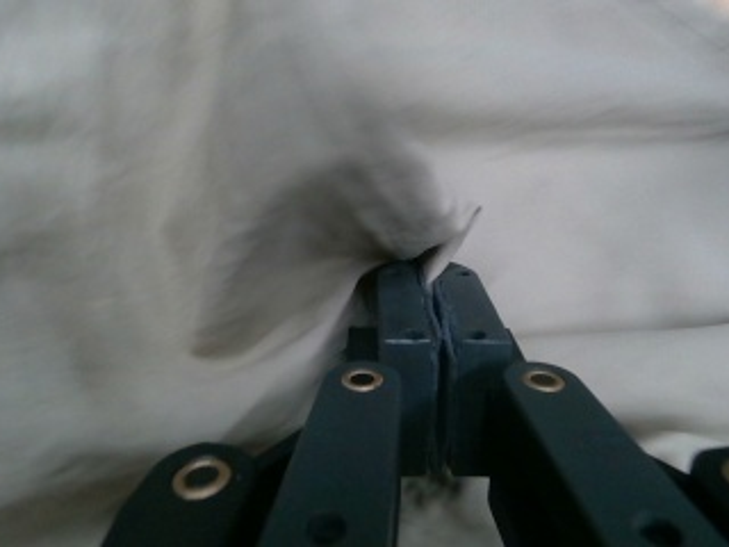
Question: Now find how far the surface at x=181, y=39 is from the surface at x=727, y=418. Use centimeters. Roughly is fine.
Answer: 16 centimetres

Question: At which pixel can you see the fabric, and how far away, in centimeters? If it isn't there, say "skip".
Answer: x=231, y=172, 11 centimetres

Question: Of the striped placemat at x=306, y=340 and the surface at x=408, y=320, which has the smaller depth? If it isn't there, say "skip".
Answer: skip

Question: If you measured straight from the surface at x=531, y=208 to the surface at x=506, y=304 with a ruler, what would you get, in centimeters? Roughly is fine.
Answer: 3 centimetres

